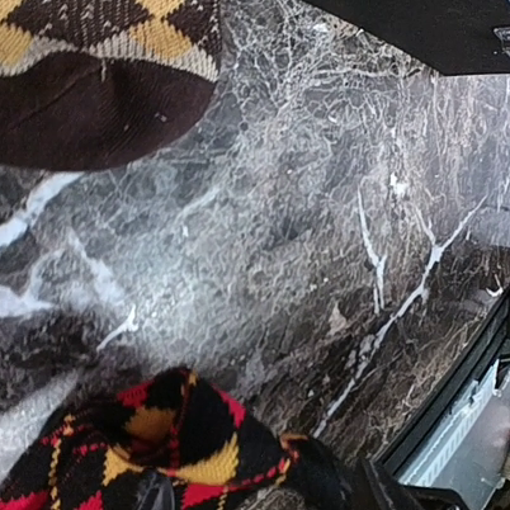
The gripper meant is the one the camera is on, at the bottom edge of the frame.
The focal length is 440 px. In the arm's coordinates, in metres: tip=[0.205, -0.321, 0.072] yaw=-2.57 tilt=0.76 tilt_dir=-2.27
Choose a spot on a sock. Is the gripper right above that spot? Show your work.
Sock: at (76, 56)
Where the gripper would land: (218, 453)
Gap right in the image ≈ -0.016 m
Gap up in the image ≈ 0.102 m
Image right, in the arm's axes = (cos(yaw), sin(yaw)) = (cos(-2.57), sin(-2.57)) = (-0.841, -0.541)
Image up, in the arm's axes = (-sin(yaw), cos(yaw)) = (0.541, -0.841)
Move = gap right · image right + gap up · image up = -0.016 · (-0.841, -0.541) + 0.102 · (0.541, -0.841) = (0.069, -0.077) m
Target = tip + move = (0.205, -0.321) + (0.069, -0.077) = (0.274, -0.398) m
Length of the move = √(0.069² + (-0.077)²) = 0.103 m
Lined up (within 0.02 m)? 0.103 ≥ 0.02, so no
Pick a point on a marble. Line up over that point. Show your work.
Marble: at (312, 253)
Where the gripper would land: (218, 453)
Gap right in the image ≈ 0.085 m
Gap up in the image ≈ 0.034 m
Image right, in the arm's axes = (cos(yaw), sin(yaw)) = (cos(-2.57), sin(-2.57)) = (-0.841, -0.541)
Image up, in the arm's axes = (-sin(yaw), cos(yaw)) = (0.541, -0.841)
Move = gap right · image right + gap up · image up = 0.085 · (-0.841, -0.541) + 0.034 · (0.541, -0.841) = (-0.053, -0.075) m
Target = tip + move = (0.205, -0.321) + (-0.053, -0.075) = (0.152, -0.396) m
Length of the move = √((-0.053)² + (-0.075)²) = 0.092 m
Lined up before the move (within 0.02 m)? 0.092 ≥ 0.02, so no
